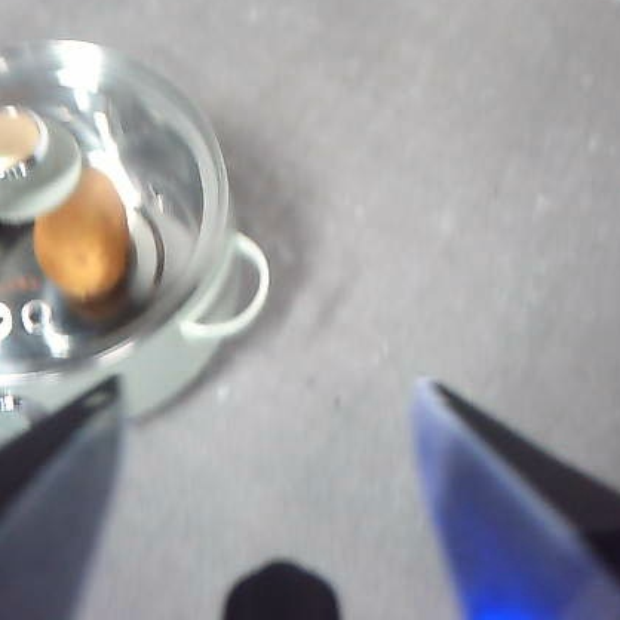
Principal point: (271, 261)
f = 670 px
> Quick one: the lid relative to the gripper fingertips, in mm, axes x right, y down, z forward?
(-136, -54, 251)
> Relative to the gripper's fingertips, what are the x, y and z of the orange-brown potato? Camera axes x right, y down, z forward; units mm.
(-128, -40, 312)
